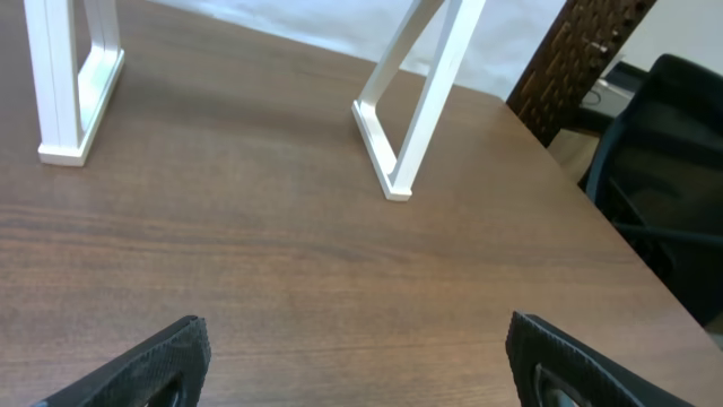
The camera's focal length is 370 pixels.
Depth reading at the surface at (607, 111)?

99.5 centimetres

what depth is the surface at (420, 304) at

31.0 centimetres

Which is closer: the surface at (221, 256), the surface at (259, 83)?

The surface at (221, 256)

